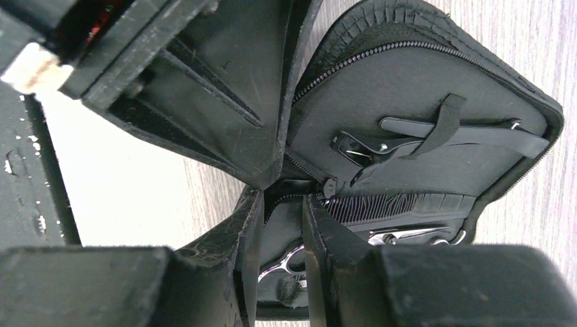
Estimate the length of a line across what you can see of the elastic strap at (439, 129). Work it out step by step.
Real size ≈ 3.6 cm
Endpoints: (426, 152), (461, 96)
Apparent size = √((461 - 426)² + (152 - 96)²) = 66 px
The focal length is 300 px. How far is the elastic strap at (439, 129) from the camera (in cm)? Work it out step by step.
Depth = focal length · real size / apparent size = 300 · 3.6 / 66 = 16.4 cm
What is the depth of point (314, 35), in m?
0.194
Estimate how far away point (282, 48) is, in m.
0.092
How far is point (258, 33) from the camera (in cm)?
8.6
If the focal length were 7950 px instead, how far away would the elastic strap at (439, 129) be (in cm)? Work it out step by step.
Depth = focal length · real size / apparent size = 7950 · 3.6 / 66 = 433.6 cm
